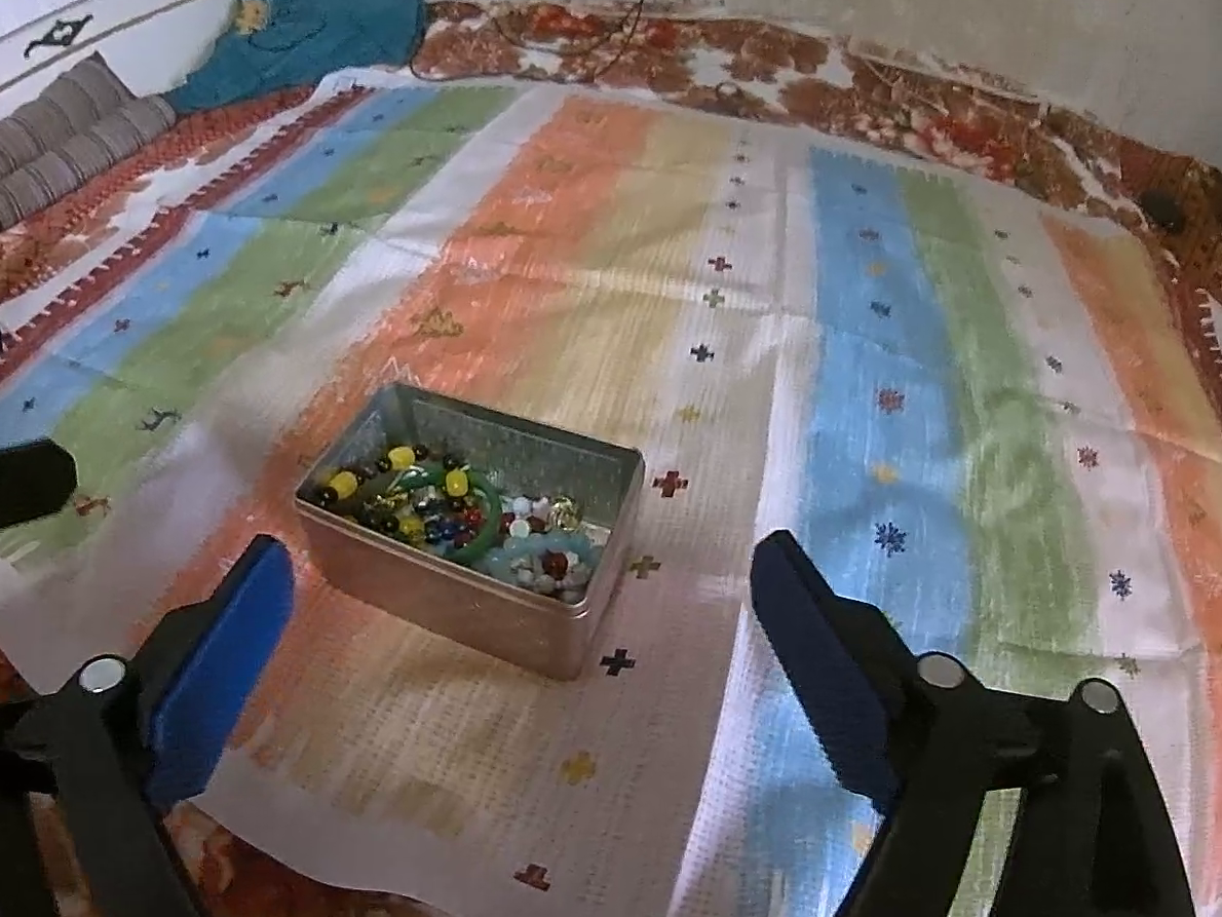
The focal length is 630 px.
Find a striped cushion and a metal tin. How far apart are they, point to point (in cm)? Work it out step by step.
Striped cushion: pixel (85, 93), depth ≈ 74.0 cm
Metal tin: pixel (536, 632), depth ≈ 24.3 cm
Offset in the image plane ≈ 90.2 cm
Depth offset = 74.0 − 24.3 = 49.7 cm
Distance = √(offset in the image plane² + depth offset²) = √(90.2² + 49.7²) = 103.0 cm
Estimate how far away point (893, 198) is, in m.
0.608
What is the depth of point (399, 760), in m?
0.228
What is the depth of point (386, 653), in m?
0.271
